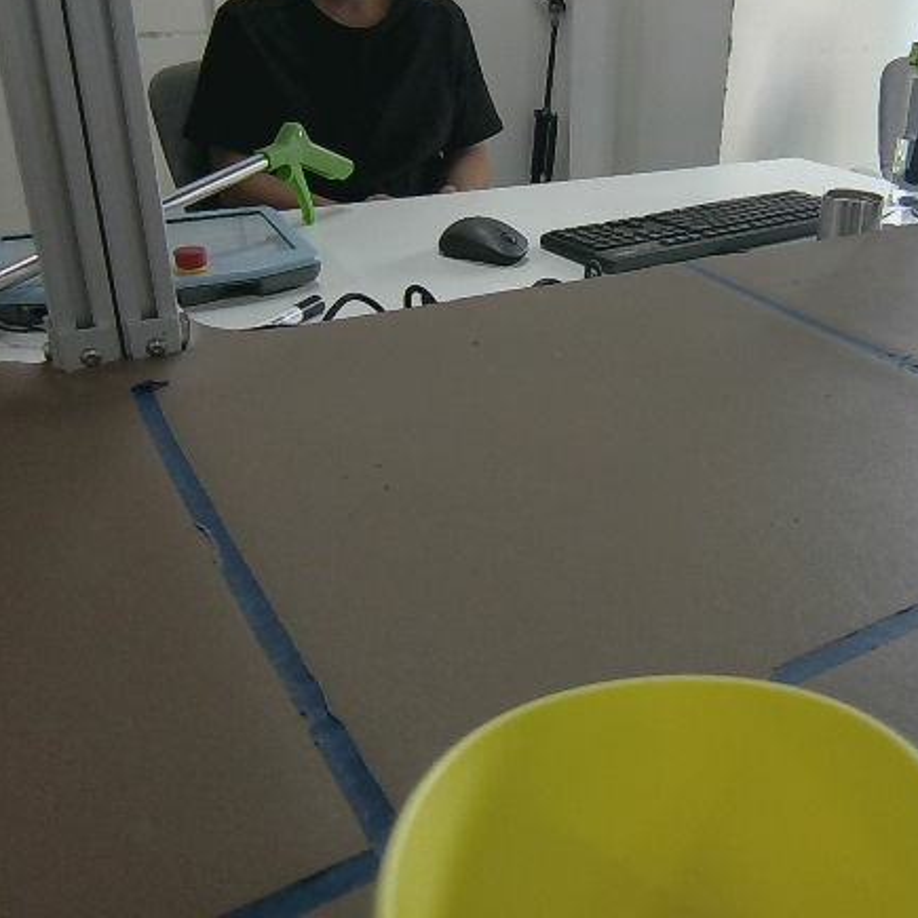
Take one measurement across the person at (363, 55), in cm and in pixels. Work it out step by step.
Physical size ~ 46.0 cm
Endpoints: (203, 55), (477, 55)
Apparent size = 477 - 203 = 274 px
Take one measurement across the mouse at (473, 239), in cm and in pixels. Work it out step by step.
Physical size ~ 10.0 cm
Endpoints: (441, 235), (529, 246)
Apparent size = sqrt((529 - 441)**2 + (246 - 235)**2) = 89 px
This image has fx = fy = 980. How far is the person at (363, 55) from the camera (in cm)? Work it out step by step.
Depth = focal length * physical size / apparent size = 980 * 46.0 / 274 = 164.5 cm
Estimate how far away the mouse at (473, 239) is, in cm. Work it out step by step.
Depth = focal length * physical size / apparent size = 980 * 10.0 / 89 = 110.1 cm
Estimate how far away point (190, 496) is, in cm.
42.5
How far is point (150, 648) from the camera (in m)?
0.334
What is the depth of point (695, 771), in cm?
15.2
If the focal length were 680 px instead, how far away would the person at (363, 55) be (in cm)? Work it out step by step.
Depth = focal length * physical size / apparent size = 680 * 46.0 / 274 = 114.2 cm
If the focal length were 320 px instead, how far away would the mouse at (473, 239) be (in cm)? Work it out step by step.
Depth = focal length * physical size / apparent size = 320 * 10.0 / 89 = 36.0 cm
